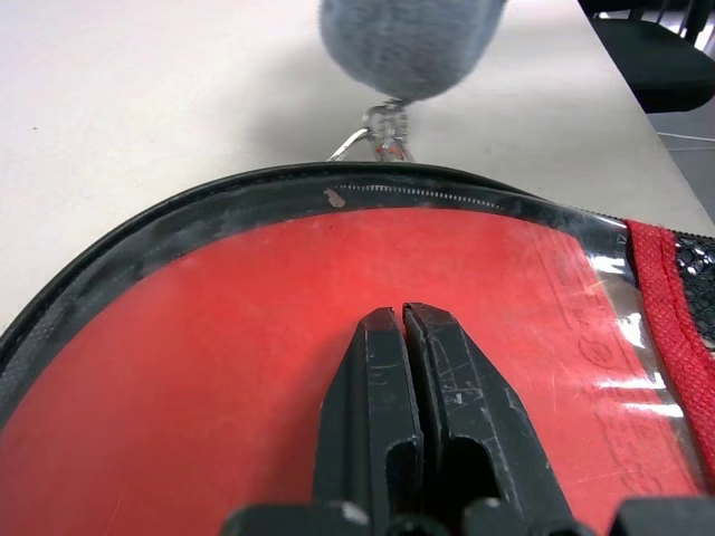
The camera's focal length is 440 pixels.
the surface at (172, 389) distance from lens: 100mm.
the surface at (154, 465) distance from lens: 90mm.
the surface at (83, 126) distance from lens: 188mm.
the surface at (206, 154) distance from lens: 177mm.
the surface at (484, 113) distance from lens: 198mm.
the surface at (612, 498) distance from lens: 85mm.
